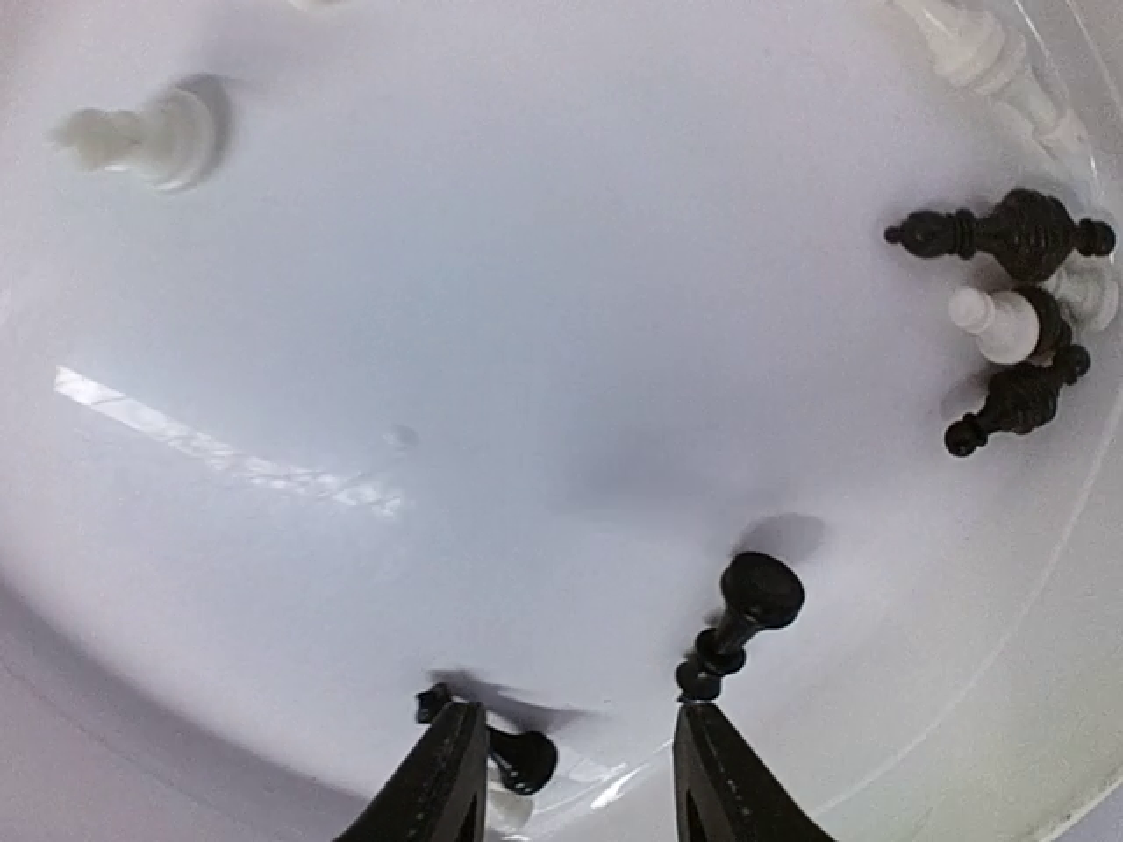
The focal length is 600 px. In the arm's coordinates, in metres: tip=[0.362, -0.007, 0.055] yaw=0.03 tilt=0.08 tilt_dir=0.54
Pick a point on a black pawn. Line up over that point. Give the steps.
Black pawn: at (1030, 235)
Spot straight below the gripper: (565, 591)
Gap right in the image ~ 0.099 m
Gap up in the image ~ 0.083 m
Image right, in the arm's axes = (cos(yaw), sin(yaw)) = (cos(0.03), sin(0.03)) = (1.000, 0.030)
Image up, in the arm's axes = (-sin(yaw), cos(yaw)) = (-0.030, 1.000)
Move = gap right * image right + gap up * image up = 0.099 * (1.000, 0.030) + 0.083 * (-0.030, 1.000) = (0.097, 0.086) m
New position = tip + move = (0.362, -0.007) + (0.097, 0.086) = (0.459, 0.079) m
Length of the move = sqrt(0.097**2 + 0.086**2) = 0.130 m
Lined up before the move (within 0.02 m)? 0.130 >= 0.02, so no
